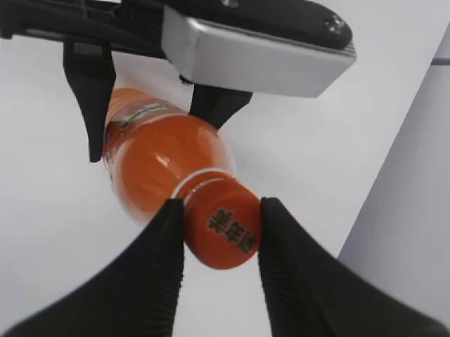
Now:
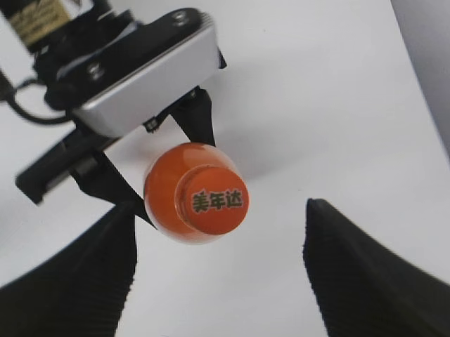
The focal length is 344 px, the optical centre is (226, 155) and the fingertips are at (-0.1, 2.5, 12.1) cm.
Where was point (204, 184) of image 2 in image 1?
[237, 207]
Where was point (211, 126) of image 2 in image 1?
[226, 120]
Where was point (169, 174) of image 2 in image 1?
[177, 144]
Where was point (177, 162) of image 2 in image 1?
[189, 136]
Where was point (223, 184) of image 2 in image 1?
[250, 223]
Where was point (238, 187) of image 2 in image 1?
[257, 232]
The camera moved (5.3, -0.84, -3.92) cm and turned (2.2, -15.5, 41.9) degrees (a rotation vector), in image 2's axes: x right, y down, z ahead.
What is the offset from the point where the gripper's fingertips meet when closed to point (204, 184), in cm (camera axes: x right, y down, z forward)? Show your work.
In image 1: (237, 207)
Lens distortion: small
Corrected for the turn = (237, 207) rotated by (-2.2, 15.5, -41.9) degrees = (365, 167)
Shift in x = 365 - 204 = 161 px
Pixels from centre = 365 - 226 = 139 px
Depth = (focal length * move right - pixels from centre * move ahead) / shift = (344 * 5.3 - 139 * (-3.92)) / 161 = (1823.2 - (-544.88)) / 161 = 2368.08 / 161 = 14.7 cm
Right of the camera = (x - centre x) * depth / focal length = (204 - 226) * 14.7 / 344 = -0.9 cm
Down from the camera = (y - centre y) * depth / focal length = (184 - 155) * 14.7 / 344 = 1.2 cm
Offset = (right, down, depth) - fingertips = (-0.9, 1.2, 14.7) - (-0.1, 2.5, 12.1) = (-0.8, -1.3, 2.6) cm
Would the fingertips close on that exact spot? no
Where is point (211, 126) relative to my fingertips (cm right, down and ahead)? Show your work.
In image 1: (226, 120)
Lens distortion: small
Corrected for the turn = (226, 120) rotated by (-2.2, 15.5, -41.9) degrees = (293, 107)
Shift in x = 293 - 211 = 82 px
Pixels from centre = 293 - 226 = 67 px
Depth = (focal length * move right - pixels from centre * move ahead) / shift = (344 * 5.3 - 67 * (-3.92)) / 82 = (1823.2 - (-262.64)) / 82 = 2085.84 / 82 = 25.4 cm
Right of the camera = (x - centre x) * depth / focal length = (211 - 226) * 25.4 / 344 = -1.1 cm
Down from the camera = (y - centre y) * depth / focal length = (126 - 155) * 25.4 / 344 = -2.1 cm
Offset = (right, down, depth) - fingertips = (-1.1, -2.1, 25.4) - (-0.1, 2.5, 12.1) = (-1.0, -4.6, 13.3) cm
Would the fingertips close on that exact spot? no
